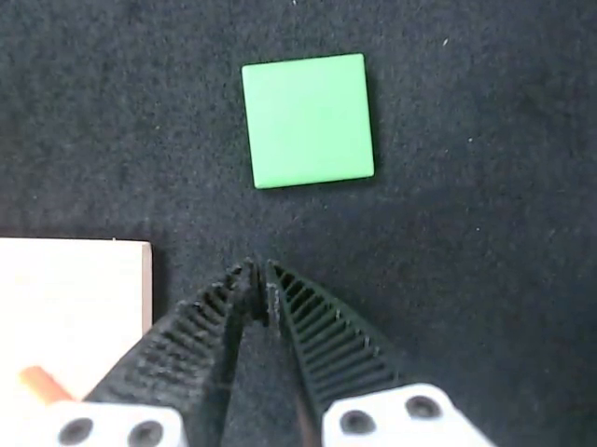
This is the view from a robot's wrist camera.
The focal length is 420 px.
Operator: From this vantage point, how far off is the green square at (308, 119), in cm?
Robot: approximately 12.5 centimeters
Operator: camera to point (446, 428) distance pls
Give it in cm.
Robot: approximately 7.3 centimeters
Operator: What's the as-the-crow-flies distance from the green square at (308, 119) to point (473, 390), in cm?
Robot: approximately 10.1 centimeters
